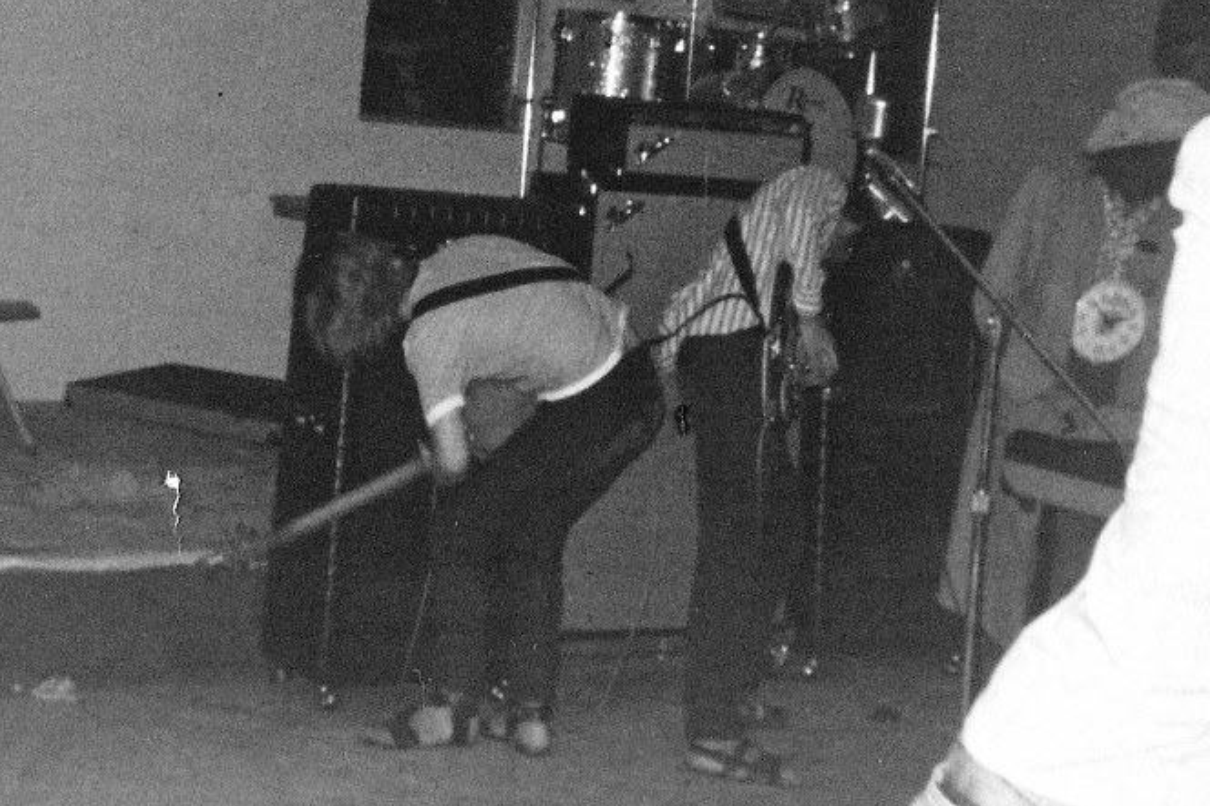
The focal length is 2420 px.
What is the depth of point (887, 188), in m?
5.428
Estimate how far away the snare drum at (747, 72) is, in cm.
730.9
